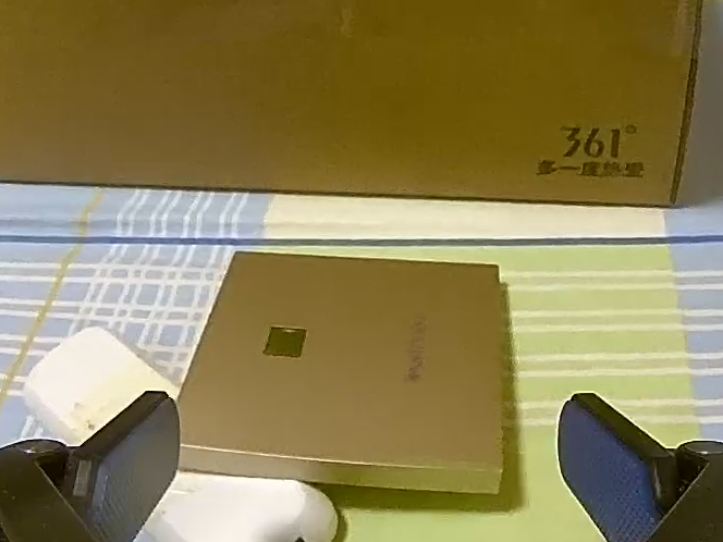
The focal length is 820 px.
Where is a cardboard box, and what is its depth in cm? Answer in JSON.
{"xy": [285, 25], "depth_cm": 25.5}
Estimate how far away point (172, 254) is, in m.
0.294
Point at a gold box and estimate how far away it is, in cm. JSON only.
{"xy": [360, 362], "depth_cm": 22.5}
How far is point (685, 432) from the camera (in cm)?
21.2
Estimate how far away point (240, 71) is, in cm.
27.1
